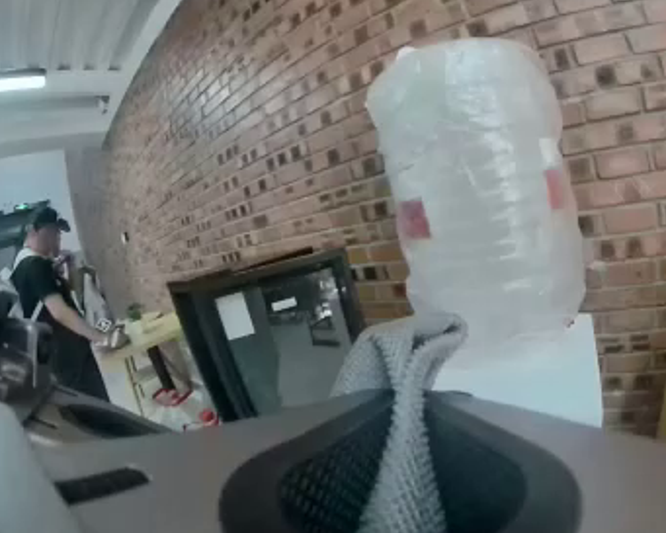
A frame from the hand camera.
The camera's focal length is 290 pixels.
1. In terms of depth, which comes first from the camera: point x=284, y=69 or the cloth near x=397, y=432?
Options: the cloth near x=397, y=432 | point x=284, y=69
the cloth near x=397, y=432
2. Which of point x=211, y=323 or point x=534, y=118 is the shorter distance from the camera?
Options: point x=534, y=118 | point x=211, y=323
point x=534, y=118
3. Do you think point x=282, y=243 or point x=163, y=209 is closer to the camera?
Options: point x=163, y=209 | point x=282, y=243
point x=282, y=243
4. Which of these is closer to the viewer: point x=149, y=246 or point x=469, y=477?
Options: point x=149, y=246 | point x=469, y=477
point x=469, y=477
